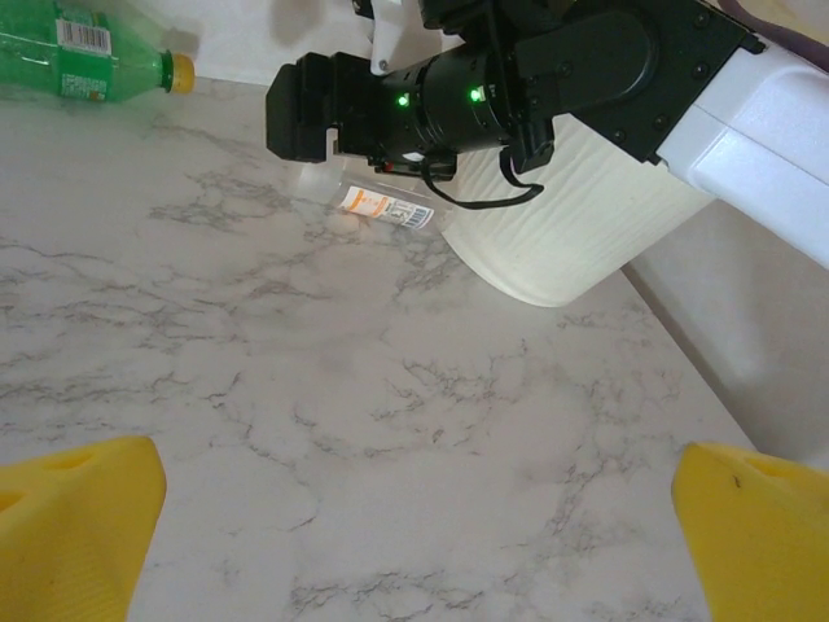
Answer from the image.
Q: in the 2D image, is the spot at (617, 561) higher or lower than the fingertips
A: The spot at (617, 561) is lower in the 2D image.
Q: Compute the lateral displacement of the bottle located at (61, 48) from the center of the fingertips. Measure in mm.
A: That's 245 millimeters to the left.
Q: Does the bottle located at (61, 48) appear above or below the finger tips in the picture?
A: The bottle located at (61, 48) appears above the finger tips in the picture.
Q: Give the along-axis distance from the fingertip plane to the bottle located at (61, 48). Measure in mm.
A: Something like 311 millimeters.
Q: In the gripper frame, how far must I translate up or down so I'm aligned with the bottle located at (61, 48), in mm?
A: Approximately 58 millimeters up.
